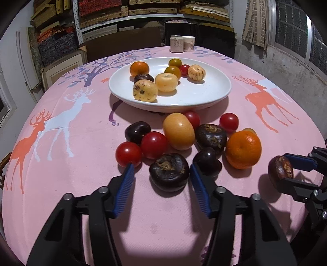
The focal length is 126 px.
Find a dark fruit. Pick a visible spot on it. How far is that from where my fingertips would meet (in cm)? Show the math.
Where the fingertips would meet: at (161, 167), depth ≈ 13.1 cm
Dark fruit: at (169, 172), depth ≈ 11.3 cm
Ahead = object depth − fingertip depth = 11.3 − 13.1 = -1.8 cm
Right of the fingertips ≈ 0.7 cm
Down from the fingertips ≈ 0.0 cm
Total distance = √(ahead² + right² + down²) = √((-1.8)² + 0.7² + 0.0²) = 1.9 cm
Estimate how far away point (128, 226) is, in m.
0.095
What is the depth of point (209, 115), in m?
0.197
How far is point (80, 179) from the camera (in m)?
0.126
